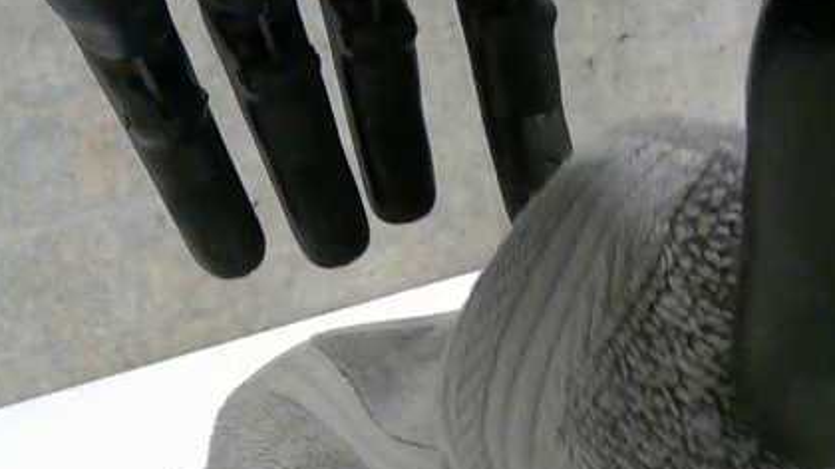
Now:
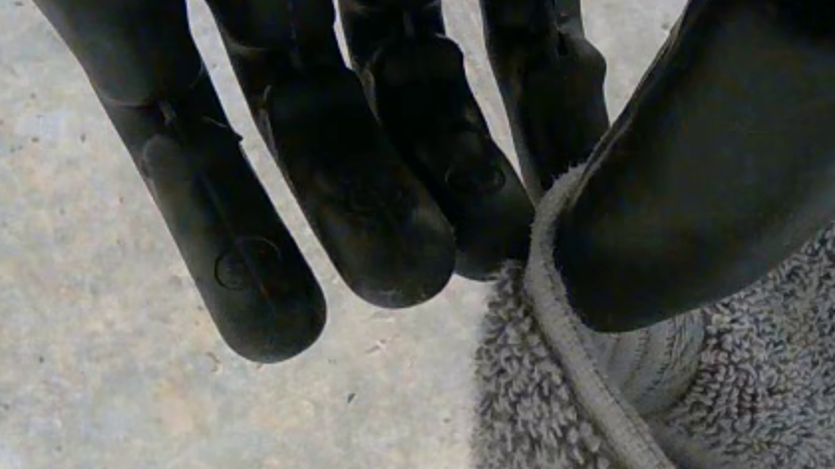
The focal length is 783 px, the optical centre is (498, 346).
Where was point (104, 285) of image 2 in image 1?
[43, 37]
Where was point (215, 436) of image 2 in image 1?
[122, 204]
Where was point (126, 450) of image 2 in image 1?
[37, 194]
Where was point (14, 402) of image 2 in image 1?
out of view
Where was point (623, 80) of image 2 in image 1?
out of view
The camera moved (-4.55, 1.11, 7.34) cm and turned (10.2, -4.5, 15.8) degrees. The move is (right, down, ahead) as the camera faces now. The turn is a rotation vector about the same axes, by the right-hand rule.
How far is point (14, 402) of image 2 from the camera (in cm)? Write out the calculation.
Same point in image 1: out of view, so can't triangulate
Estimated depth ≈ 49.0 cm
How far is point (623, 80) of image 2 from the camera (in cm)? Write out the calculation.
Same point in image 1: out of view, so can't triangulate
Estimated depth ≈ 63.1 cm
